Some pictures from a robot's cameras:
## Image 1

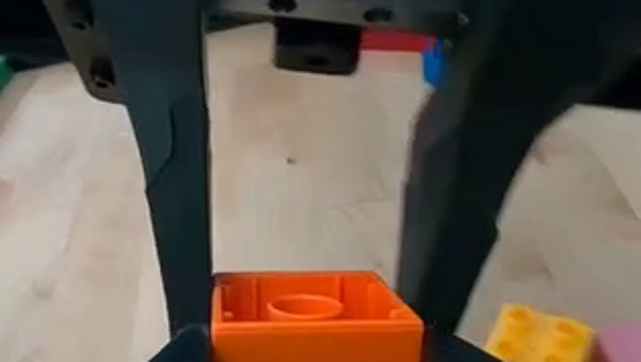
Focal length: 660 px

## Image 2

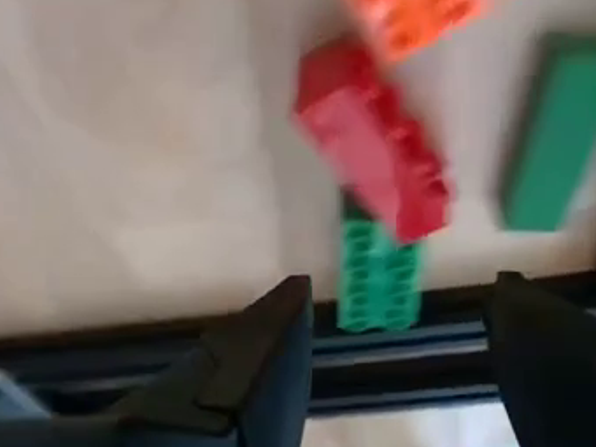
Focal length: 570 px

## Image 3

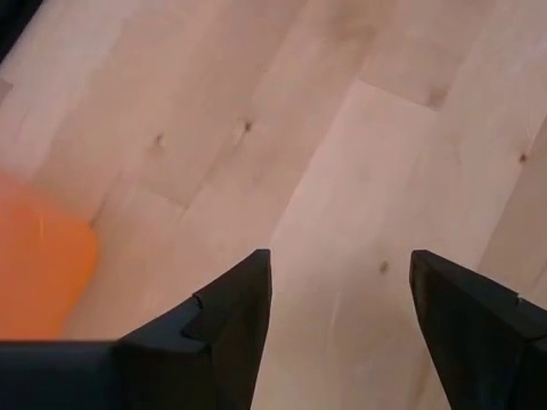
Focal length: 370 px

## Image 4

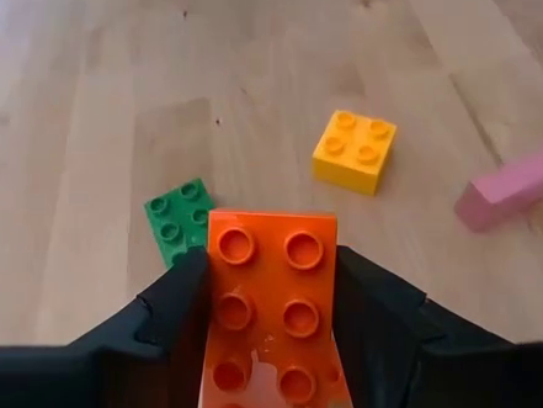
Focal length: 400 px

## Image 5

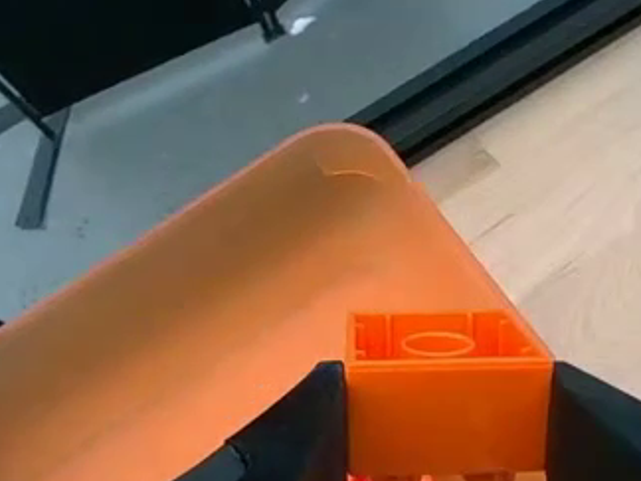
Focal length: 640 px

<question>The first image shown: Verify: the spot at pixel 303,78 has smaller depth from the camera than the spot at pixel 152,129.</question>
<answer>nope</answer>
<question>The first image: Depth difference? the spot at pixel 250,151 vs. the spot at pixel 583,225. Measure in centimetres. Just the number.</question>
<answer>8.2</answer>
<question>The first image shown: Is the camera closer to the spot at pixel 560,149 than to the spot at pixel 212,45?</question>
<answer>yep</answer>
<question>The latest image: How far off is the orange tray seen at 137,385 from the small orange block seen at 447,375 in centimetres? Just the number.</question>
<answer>15.3</answer>
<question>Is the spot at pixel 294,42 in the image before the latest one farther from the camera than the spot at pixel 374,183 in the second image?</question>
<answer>yep</answer>
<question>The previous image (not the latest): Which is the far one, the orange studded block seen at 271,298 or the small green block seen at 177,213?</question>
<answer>small green block</answer>
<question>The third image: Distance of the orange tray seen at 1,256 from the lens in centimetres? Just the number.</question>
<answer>14.7</answer>
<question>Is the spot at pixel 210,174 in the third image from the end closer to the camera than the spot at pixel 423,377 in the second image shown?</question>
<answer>yep</answer>
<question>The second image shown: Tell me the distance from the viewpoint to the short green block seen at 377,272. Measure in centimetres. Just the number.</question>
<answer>22.3</answer>
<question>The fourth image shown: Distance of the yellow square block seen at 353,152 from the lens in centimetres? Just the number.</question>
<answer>19.5</answer>
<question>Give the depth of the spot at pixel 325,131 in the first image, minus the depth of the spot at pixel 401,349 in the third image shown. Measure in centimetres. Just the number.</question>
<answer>23.9</answer>
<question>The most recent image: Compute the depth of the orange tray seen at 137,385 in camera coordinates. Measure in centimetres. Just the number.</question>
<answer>22.3</answer>
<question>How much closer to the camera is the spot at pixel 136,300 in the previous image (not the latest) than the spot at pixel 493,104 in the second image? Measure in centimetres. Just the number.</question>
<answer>11.4</answer>
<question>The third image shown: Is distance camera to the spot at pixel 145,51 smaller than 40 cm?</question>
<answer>yep</answer>
